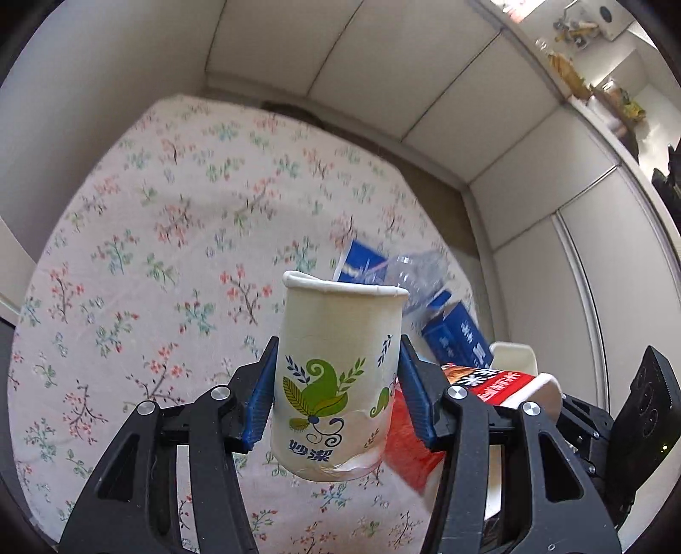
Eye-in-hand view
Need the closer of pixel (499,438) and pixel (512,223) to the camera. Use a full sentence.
Between pixel (512,223) and pixel (499,438), the nearer to the camera turns out to be pixel (499,438).
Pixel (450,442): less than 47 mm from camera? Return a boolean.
false
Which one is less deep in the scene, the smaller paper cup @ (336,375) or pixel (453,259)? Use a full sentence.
Between pixel (453,259) and the smaller paper cup @ (336,375), the nearer to the camera turns out to be the smaller paper cup @ (336,375).
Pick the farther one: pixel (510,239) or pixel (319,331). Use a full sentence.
Of pixel (510,239) and pixel (319,331), the camera is farther from pixel (510,239).
